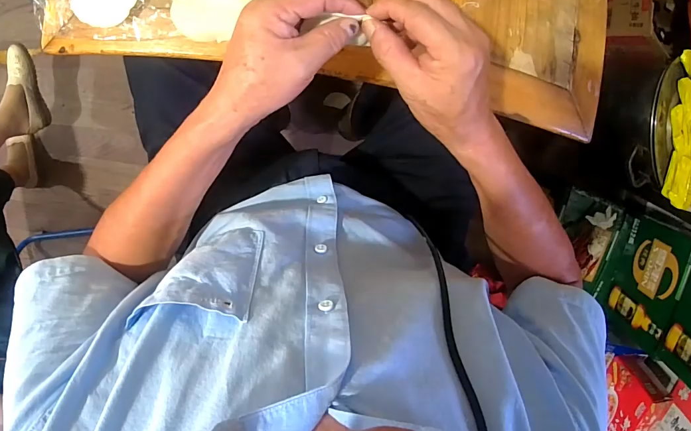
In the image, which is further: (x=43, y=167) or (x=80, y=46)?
(x=43, y=167)

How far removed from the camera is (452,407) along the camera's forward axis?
216 mm

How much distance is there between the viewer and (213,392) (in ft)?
0.656

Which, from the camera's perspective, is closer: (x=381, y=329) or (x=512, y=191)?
(x=381, y=329)

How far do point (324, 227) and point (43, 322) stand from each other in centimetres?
25.2

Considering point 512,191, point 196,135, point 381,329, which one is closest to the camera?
point 381,329

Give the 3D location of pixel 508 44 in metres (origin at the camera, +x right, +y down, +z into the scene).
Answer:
(0.189, -0.184, 0.398)

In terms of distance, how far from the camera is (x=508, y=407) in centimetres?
22.1

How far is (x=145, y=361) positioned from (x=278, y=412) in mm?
96

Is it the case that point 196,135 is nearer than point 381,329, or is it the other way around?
point 381,329

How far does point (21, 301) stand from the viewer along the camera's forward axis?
25.7 cm

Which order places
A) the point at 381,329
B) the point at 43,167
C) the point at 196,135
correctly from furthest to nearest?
the point at 43,167, the point at 196,135, the point at 381,329

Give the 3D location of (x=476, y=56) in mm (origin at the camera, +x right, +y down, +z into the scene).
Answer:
(93, -105, 253)

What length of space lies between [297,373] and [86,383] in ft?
0.425

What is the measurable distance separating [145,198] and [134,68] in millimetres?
257

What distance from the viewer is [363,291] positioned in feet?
0.956

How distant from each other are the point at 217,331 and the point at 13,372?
0.154 meters

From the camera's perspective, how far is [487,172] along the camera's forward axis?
322 mm

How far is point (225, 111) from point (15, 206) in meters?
1.234

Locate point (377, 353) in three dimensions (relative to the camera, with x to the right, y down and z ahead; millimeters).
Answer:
(21, 80, 231)

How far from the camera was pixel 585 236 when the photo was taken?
2.993ft

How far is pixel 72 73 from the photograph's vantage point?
3.070 ft

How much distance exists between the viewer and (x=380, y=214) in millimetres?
439
